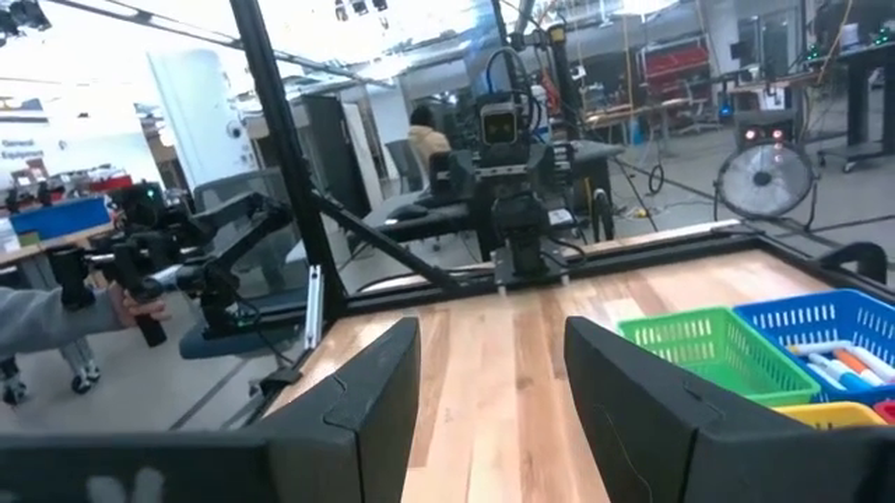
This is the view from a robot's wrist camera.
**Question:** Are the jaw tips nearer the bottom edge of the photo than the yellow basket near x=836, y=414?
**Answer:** no

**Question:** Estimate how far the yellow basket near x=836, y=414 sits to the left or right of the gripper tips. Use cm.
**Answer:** 24.7 right

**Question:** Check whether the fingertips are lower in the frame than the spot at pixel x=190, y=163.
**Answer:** yes

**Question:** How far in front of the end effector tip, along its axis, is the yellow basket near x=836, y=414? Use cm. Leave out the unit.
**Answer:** 14.8

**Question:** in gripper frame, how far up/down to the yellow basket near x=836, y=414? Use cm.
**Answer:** 14.9 down

